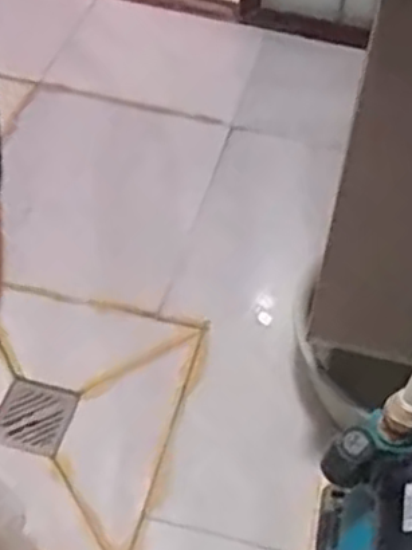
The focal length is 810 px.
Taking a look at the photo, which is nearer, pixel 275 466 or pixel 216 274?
pixel 275 466

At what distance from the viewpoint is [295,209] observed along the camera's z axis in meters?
1.46

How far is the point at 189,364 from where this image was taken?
4.081ft

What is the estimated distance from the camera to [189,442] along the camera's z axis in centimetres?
117.4

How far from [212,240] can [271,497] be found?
576 mm

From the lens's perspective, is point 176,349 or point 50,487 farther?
point 176,349

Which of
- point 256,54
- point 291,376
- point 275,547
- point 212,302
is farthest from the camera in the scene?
point 256,54

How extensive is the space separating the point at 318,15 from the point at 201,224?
51.5cm

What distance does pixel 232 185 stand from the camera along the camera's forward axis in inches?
61.14

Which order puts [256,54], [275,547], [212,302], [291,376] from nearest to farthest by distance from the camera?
[275,547], [291,376], [212,302], [256,54]

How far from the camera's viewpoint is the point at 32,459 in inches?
45.76

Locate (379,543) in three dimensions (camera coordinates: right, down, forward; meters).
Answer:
(0.170, 0.262, 0.790)

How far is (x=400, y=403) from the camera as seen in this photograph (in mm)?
833

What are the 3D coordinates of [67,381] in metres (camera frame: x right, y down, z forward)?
(-0.207, 0.160, 1.247)

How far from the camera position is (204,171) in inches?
62.52

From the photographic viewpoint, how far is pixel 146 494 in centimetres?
113.1

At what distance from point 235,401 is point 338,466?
384mm

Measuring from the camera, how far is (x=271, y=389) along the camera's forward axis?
47.59 inches

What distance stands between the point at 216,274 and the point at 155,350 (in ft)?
0.99

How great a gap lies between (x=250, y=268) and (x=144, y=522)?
21.48 inches

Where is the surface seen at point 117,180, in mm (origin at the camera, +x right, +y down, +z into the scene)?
(-179, -194, 1660)

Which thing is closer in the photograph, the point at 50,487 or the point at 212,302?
the point at 50,487

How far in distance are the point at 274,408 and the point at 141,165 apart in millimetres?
660
